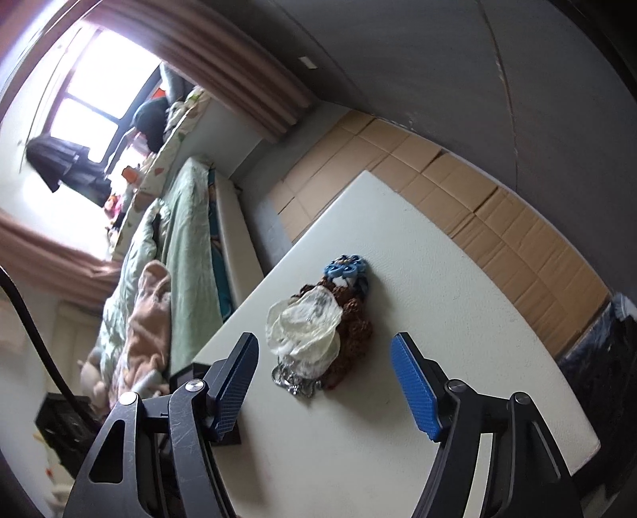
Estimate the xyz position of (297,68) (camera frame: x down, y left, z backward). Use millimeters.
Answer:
(-1193, 144, -1047)

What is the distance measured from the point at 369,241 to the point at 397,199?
5.1cm

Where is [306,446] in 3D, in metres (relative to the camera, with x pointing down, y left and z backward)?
(0.173, 0.016, -0.204)

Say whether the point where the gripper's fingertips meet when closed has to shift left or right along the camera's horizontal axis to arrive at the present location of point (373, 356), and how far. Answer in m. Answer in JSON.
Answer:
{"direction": "right", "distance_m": 0.042}

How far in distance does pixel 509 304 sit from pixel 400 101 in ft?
2.688

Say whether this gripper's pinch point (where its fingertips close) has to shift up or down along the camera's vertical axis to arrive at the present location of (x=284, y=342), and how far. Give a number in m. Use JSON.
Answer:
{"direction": "down", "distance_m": 0.025}

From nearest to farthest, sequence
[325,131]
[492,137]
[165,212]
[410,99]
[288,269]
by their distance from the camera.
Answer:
[288,269], [492,137], [410,99], [165,212], [325,131]

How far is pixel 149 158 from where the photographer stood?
1.579 metres

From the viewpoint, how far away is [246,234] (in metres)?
1.051

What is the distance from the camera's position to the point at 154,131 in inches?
49.66

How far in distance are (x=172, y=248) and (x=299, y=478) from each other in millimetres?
765

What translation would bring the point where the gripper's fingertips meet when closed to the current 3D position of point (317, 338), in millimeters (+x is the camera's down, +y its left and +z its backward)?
(15, 5, -62)

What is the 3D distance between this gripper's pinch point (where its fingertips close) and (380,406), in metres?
0.098

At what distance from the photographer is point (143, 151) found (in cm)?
162.0

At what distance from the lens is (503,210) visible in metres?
0.525

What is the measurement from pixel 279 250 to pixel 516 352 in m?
1.017

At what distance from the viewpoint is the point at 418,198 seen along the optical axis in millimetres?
715

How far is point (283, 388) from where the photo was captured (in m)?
0.248

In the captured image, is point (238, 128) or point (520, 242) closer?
point (520, 242)

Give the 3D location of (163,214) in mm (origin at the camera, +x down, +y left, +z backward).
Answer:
(-263, 696, -890)

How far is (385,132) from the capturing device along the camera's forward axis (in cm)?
89.7

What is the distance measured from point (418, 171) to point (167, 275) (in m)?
0.871

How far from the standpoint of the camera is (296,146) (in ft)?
4.314

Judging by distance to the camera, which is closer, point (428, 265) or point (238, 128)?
point (428, 265)

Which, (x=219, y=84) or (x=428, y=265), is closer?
(x=428, y=265)

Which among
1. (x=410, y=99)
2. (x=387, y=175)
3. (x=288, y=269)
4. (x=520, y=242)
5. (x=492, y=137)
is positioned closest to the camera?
(x=288, y=269)

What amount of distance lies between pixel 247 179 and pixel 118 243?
3.936ft
